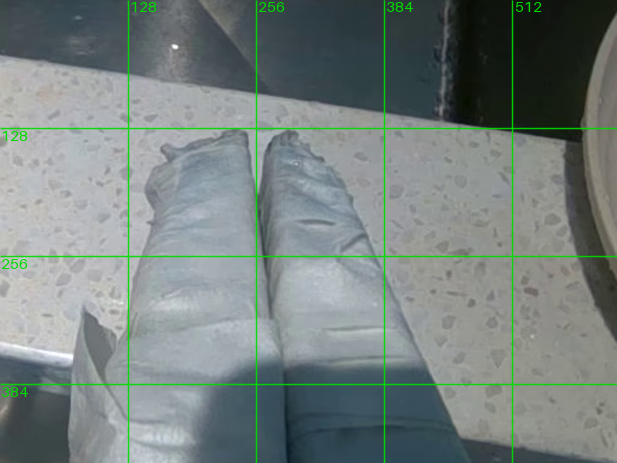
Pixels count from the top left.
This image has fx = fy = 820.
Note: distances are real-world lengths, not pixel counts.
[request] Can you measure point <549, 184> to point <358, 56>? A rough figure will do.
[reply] approximately 304 millimetres
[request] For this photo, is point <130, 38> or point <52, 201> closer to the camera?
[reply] point <52, 201>
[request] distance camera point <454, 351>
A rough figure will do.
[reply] approximately 245 millimetres
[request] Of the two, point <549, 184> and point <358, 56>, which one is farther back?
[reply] point <358, 56>
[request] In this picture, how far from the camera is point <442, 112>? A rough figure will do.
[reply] approximately 544 millimetres
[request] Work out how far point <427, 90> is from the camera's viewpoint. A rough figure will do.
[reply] approximately 550 millimetres
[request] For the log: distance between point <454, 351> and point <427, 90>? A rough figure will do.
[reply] approximately 332 millimetres
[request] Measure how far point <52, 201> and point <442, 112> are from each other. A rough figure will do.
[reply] approximately 348 millimetres
